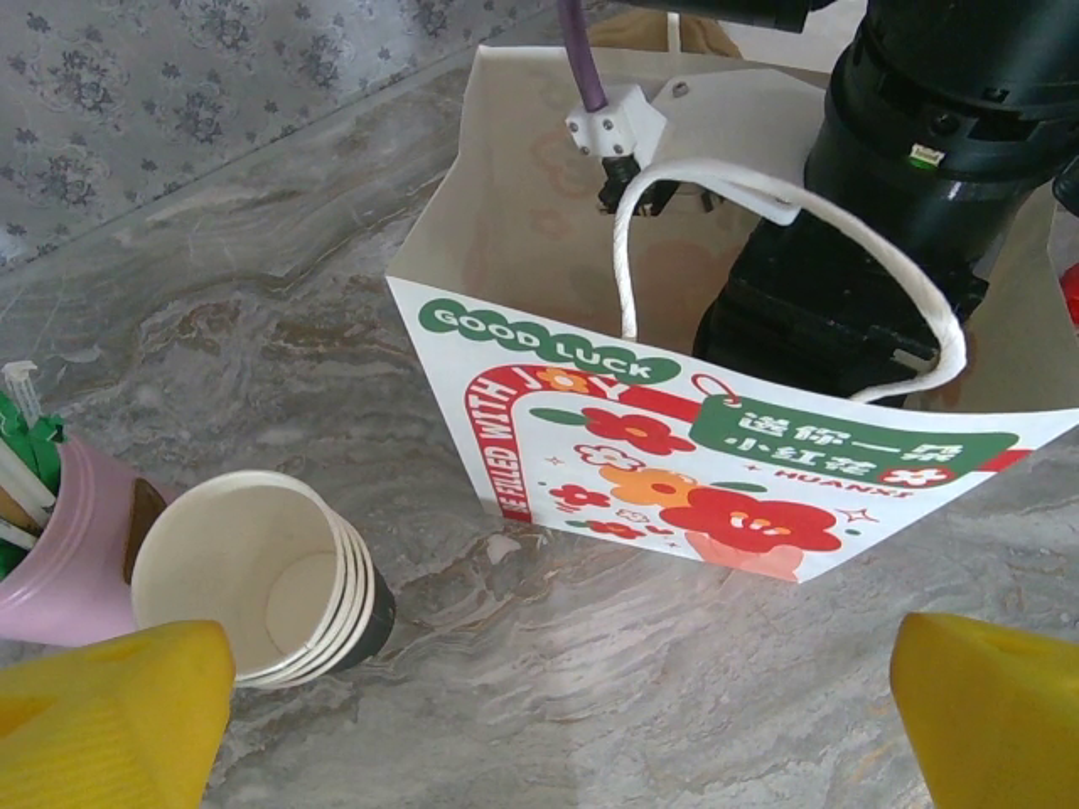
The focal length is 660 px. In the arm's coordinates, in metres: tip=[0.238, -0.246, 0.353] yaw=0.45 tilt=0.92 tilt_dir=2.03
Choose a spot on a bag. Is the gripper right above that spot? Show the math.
Bag: pixel (708, 457)
Going straight down, the gripper lands at: (563, 720)
Error right in the image ≈ 0.058 m
Error up in the image ≈ 0.090 m
Image right, in the arm's axes = (cos(yaw), sin(yaw)) = (cos(0.45), sin(0.45)) = (0.900, 0.435)
Image up, in the arm's axes = (-sin(yaw), cos(yaw)) = (-0.435, 0.900)
Move = error right × image right + error up × image up = 0.058 × (0.900, 0.435) + 0.090 × (-0.435, 0.900) = (0.013, 0.106) m
Goal = tip + move = (0.238, -0.246) + (0.013, 0.106) = (0.251, -0.140) m
Length of the move = √(0.013² + 0.106²) = 0.107 m
Lined up (within 0.02 m)? 0.107 ≥ 0.02, so no
